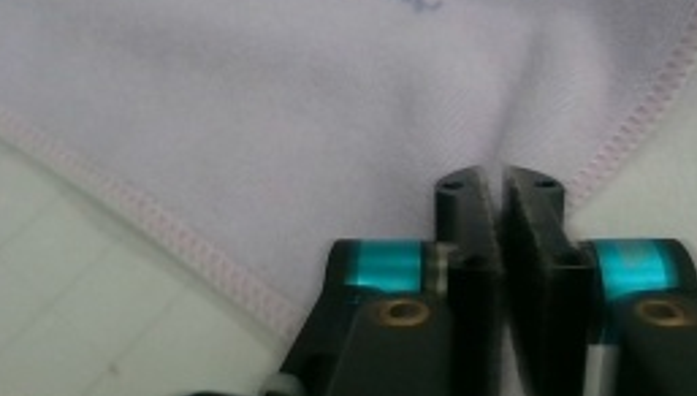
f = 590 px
### More than 0.064 m between the camera and the surface at (584, 158)? (yes/no)
yes

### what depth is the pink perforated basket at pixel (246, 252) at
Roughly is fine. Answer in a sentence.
I can't see the pink perforated basket here.

